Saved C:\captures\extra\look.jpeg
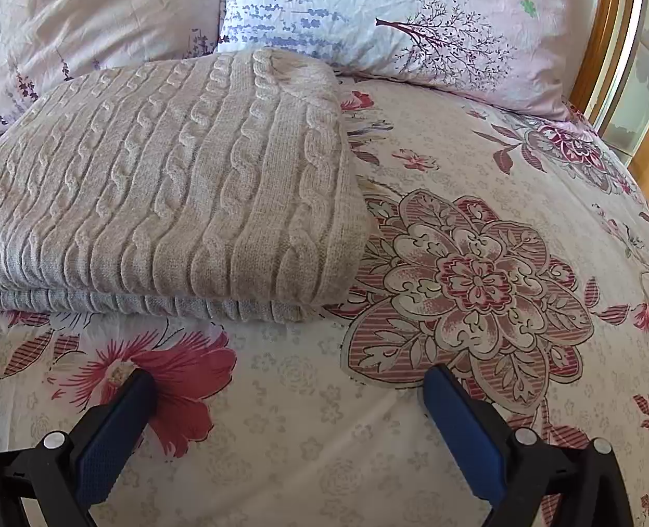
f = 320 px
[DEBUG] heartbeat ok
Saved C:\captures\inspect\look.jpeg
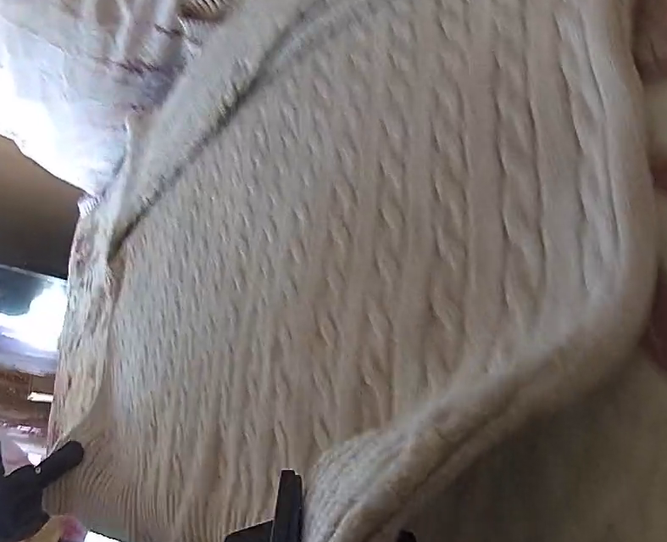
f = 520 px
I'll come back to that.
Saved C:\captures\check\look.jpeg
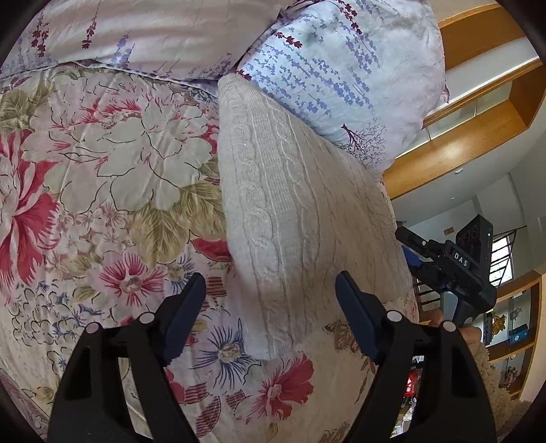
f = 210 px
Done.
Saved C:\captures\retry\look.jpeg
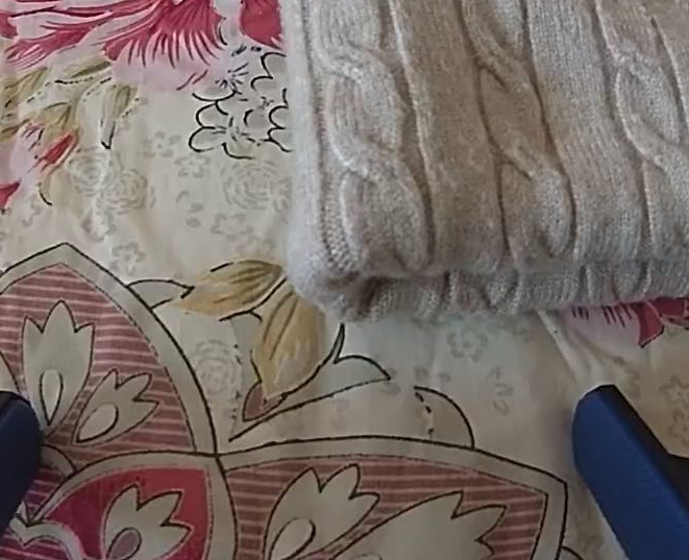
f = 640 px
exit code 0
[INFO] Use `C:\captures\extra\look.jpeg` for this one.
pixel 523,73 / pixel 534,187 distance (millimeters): 151
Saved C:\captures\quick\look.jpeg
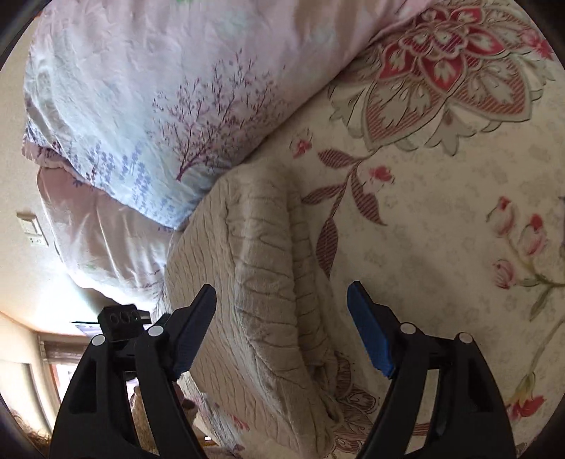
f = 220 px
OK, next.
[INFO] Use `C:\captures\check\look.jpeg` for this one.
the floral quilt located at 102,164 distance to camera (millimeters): 102
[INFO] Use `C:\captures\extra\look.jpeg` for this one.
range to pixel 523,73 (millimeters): 234
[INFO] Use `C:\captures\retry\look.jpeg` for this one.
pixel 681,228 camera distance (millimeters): 102
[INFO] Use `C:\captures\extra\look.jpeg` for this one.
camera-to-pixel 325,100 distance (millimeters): 134
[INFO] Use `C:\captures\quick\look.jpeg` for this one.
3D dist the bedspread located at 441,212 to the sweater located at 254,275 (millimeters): 107
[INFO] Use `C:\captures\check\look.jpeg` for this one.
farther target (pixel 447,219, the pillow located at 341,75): pixel 447,219
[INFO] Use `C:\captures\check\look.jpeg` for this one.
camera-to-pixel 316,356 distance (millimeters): 163
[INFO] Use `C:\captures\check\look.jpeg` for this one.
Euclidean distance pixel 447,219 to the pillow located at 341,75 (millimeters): 5462
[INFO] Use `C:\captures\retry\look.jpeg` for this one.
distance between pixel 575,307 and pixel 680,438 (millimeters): 34
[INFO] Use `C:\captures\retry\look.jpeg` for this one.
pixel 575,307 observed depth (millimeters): 123
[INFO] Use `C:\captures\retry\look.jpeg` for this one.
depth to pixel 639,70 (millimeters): 104
